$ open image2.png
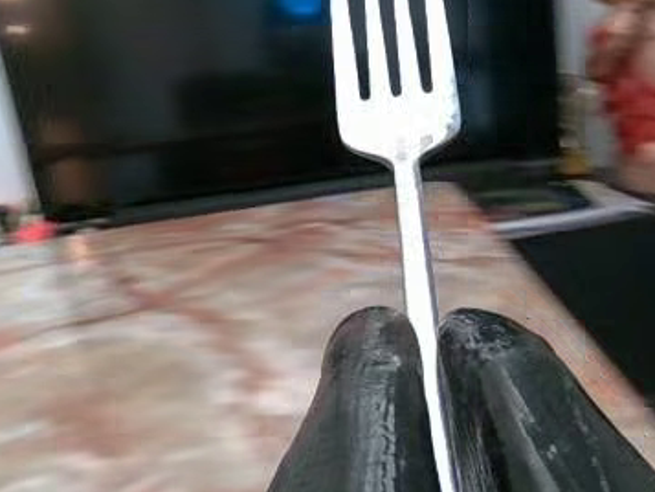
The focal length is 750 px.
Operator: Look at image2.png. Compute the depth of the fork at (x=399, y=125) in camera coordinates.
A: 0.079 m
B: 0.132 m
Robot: B
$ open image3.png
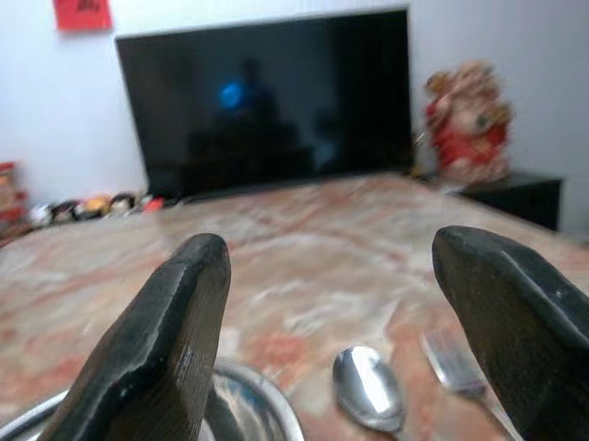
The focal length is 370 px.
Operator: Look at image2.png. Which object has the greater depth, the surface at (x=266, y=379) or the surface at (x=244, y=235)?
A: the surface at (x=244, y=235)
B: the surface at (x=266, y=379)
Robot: A
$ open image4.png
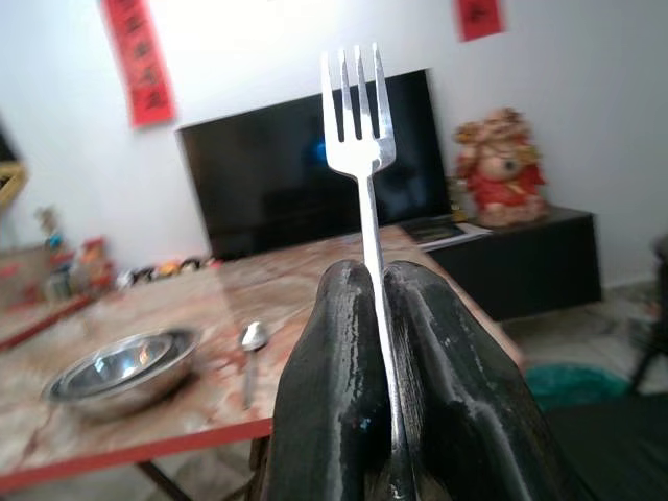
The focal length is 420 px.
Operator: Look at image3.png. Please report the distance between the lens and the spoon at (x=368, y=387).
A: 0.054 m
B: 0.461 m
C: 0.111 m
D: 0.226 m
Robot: D
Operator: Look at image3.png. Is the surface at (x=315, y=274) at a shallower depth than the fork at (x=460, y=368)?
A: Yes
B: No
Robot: B
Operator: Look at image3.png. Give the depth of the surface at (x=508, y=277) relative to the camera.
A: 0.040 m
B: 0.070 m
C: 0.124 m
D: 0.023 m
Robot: B
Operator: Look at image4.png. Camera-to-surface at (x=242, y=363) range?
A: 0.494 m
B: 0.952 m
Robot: A
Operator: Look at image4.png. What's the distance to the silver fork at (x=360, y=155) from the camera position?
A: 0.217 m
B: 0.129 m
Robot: B
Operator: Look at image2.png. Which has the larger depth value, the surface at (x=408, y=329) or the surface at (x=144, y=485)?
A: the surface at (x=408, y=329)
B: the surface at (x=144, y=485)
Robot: B
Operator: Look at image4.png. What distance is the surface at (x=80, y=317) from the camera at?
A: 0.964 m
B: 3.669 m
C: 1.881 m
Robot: A
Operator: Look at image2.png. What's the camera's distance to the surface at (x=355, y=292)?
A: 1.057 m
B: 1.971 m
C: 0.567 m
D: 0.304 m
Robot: C
